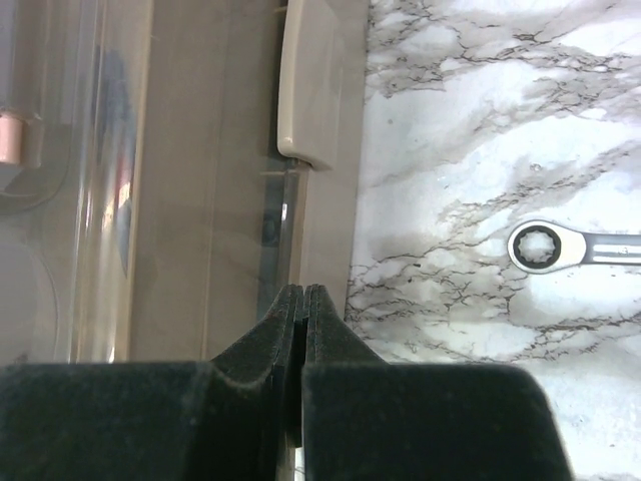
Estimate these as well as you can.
(1) How far does the TCP still need to travel forward to reach the level of the silver ratchet wrench, in mm? Just the number.
Solution: 78
(2) Compute the lateral displacement of the silver ratchet wrench from the center of the fingertips. Measure in mm. Just the number. Use signs: + is left.
Solution: -170
